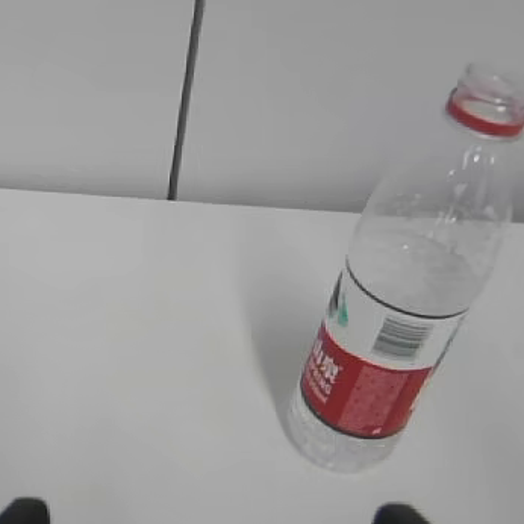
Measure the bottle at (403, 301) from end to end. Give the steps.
Actual span ≈ 21.3 cm
Edges: (339, 469), (492, 69)
Span in the image = √((492 − 339)² + (469 − 69)²) = 428 px
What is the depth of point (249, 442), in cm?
41.5
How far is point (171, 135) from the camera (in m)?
0.582
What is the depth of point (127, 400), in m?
0.424
